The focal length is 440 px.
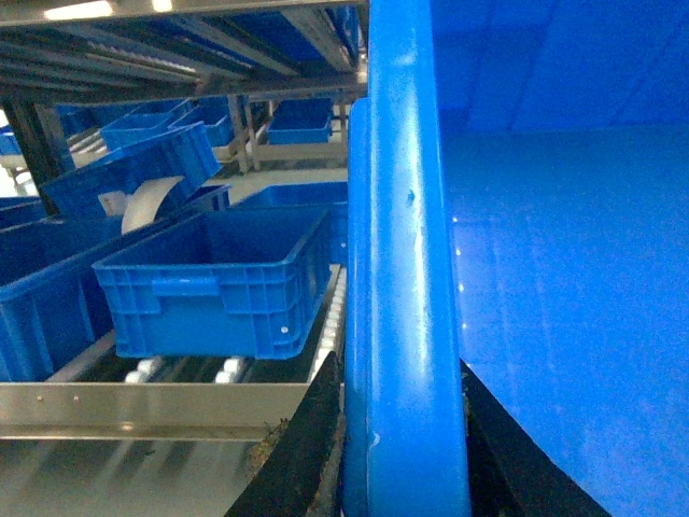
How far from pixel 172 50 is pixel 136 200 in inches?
14.76

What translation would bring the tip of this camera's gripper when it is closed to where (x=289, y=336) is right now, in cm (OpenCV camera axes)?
(-11.1, 8.3, 57.4)

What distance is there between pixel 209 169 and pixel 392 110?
1.39 metres

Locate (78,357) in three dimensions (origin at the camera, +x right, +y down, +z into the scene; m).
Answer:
(-0.450, 0.144, 0.702)

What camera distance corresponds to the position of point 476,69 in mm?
224

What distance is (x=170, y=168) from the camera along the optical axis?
1.15m

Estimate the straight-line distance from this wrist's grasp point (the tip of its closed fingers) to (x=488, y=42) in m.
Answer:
0.17

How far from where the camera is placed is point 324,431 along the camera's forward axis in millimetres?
74

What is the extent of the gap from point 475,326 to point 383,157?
166 mm

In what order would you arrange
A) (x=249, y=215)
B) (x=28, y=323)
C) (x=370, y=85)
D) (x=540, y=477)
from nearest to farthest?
(x=540, y=477)
(x=370, y=85)
(x=28, y=323)
(x=249, y=215)

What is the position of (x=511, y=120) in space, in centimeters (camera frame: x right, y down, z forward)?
(9.8, -9.3, 27.2)

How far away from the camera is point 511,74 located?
233 millimetres

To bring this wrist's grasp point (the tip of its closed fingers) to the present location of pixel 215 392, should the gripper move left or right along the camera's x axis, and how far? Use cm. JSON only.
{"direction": "left", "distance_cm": 20.4}

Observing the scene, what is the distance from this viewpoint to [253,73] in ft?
4.17

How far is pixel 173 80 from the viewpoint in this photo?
1.20 meters

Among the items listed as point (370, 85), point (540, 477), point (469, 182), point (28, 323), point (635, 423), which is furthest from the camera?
point (28, 323)

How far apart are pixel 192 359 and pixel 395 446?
0.73m

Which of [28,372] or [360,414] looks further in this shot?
[28,372]

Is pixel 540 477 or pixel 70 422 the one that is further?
pixel 70 422

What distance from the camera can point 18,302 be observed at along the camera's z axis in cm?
61.1

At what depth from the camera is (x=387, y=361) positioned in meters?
0.08

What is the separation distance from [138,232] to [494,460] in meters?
0.94

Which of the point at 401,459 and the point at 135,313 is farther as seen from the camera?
the point at 135,313

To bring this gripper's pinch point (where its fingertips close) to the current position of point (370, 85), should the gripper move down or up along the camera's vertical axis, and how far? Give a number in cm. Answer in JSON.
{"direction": "up", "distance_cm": 6.6}

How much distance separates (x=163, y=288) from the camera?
641mm

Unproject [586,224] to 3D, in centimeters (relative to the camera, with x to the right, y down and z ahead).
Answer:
(13.7, -2.6, 25.8)

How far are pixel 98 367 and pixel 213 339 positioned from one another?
0.681ft
